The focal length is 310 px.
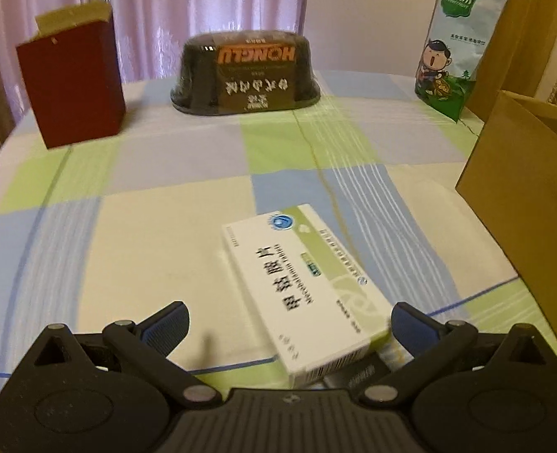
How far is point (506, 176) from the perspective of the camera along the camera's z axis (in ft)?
0.76

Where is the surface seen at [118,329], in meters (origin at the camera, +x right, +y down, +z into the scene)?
(-0.053, 0.033, 0.088)

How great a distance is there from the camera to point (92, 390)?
53 mm

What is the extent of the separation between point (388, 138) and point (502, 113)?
15.9 centimetres

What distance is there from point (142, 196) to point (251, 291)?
0.519 feet

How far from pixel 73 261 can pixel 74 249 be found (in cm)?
1.4

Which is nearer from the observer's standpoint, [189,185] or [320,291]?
[320,291]

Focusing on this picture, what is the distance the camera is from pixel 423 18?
1.649 ft

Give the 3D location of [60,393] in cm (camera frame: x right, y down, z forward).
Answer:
(-5.0, 3.7, 5.0)

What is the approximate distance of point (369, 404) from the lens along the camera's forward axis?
56 millimetres

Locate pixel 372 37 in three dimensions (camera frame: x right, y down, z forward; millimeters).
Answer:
(250, -515, 703)

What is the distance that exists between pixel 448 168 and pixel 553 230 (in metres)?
0.17

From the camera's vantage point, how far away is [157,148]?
1.031ft

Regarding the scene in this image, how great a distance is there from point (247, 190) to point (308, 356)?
6.79 inches

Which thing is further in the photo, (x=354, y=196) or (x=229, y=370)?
(x=354, y=196)

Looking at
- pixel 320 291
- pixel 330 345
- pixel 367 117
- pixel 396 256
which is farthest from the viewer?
pixel 367 117

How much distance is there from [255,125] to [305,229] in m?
0.19

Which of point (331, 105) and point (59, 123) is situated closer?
point (59, 123)

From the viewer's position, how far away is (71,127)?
0.30 metres

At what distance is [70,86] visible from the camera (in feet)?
0.86

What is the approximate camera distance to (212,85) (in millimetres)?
343

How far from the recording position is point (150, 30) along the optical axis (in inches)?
39.91

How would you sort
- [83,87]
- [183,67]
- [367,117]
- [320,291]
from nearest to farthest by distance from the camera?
1. [320,291]
2. [83,87]
3. [183,67]
4. [367,117]
